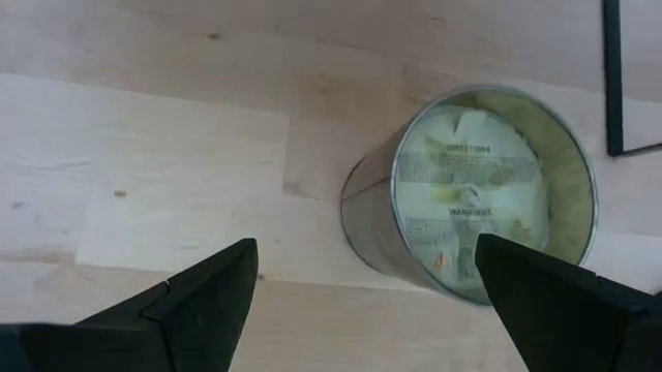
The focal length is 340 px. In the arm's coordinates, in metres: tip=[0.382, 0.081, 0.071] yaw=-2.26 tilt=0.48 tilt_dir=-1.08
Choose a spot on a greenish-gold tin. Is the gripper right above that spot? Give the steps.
Greenish-gold tin: at (471, 191)
Spot straight below the gripper: (324, 236)
Gap right in the picture ≈ 0.044 m
Gap up in the picture ≈ 0.019 m
Picture right, in the arm's axes = (cos(yaw), sin(yaw)) = (cos(-2.26), sin(-2.26)) = (-0.636, -0.772)
Picture up, in the arm's axes = (-sin(yaw), cos(yaw)) = (0.772, -0.636)
Move = gap right × picture right + gap up × picture up = 0.044 × (-0.636, -0.772) + 0.019 × (0.772, -0.636) = (-0.013, -0.046) m
New position = tip + move = (0.382, 0.081) + (-0.013, -0.046) = (0.369, 0.035) m
Distance to move = √((-0.013)² + (-0.046)²) = 0.048 m
Lined up (within 0.02 m)? 0.048 ≥ 0.02, so no
